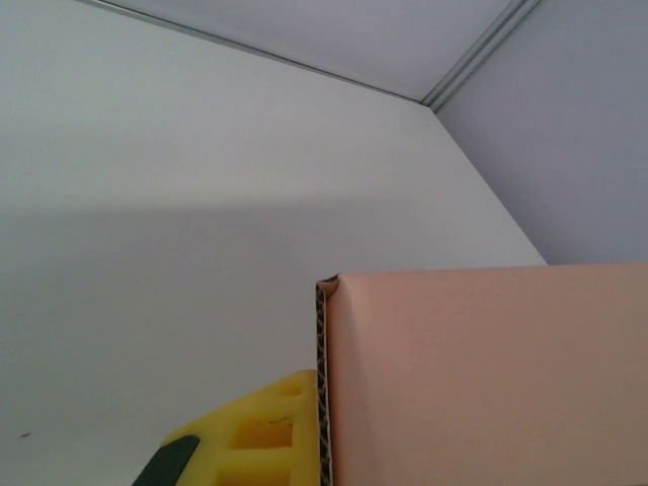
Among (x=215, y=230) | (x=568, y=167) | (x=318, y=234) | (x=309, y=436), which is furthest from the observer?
(x=568, y=167)

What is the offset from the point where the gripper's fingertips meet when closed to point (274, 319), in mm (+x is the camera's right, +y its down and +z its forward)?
(-33, 17, 176)

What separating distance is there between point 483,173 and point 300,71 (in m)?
0.413

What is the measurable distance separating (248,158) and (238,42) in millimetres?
217

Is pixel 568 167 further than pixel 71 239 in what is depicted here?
Yes

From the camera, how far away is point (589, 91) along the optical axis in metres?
0.619

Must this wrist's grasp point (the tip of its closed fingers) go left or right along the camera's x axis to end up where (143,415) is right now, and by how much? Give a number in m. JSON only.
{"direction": "left", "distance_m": 0.087}

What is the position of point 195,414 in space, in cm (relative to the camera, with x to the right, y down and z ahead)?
(-6.4, 8.8, 20.4)

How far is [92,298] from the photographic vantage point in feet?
0.680

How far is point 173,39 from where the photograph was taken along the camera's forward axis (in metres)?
0.395

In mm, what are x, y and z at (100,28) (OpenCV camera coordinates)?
(-190, -185, 339)

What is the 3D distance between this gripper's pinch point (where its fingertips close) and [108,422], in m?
0.140

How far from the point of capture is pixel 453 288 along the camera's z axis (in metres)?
0.077

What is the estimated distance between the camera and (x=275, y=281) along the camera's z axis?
28.9cm

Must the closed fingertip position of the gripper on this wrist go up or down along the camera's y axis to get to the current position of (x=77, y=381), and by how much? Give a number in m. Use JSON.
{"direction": "down", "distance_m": 0.029}

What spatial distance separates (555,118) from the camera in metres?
0.656

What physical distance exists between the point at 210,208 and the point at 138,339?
0.115 metres

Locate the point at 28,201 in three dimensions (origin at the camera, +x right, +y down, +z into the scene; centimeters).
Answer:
(-16.2, -2.3, 21.7)

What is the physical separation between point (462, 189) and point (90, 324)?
56.5 cm

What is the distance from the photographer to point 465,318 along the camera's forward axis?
0.236 ft

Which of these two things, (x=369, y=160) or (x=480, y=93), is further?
(x=480, y=93)

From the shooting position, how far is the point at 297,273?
0.306 metres

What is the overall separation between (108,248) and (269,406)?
195 mm

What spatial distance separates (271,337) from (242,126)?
215mm

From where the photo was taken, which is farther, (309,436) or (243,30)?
(243,30)

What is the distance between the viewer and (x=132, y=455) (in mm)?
178

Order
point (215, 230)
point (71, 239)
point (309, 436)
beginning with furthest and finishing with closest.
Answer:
point (215, 230), point (71, 239), point (309, 436)
